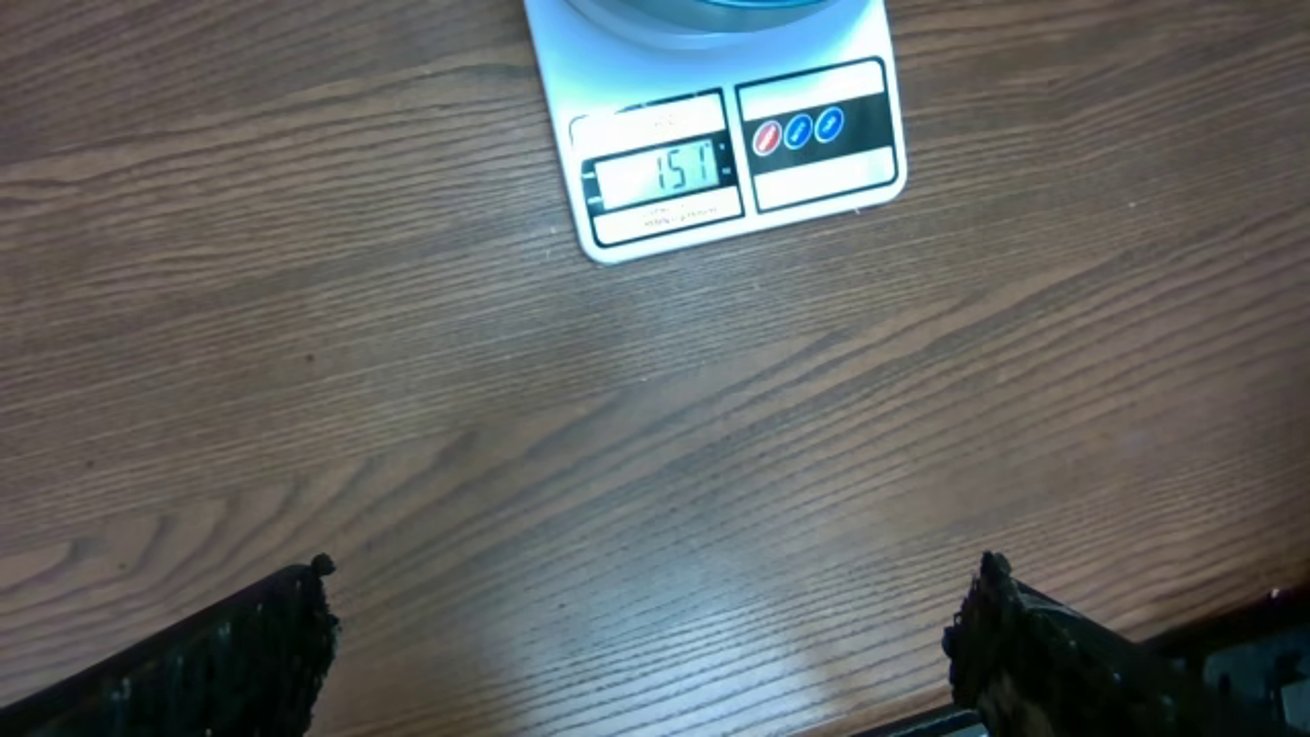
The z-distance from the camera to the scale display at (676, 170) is 0.292 m.
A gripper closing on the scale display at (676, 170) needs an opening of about 0.021 m.
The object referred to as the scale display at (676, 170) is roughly 0.051 m long.
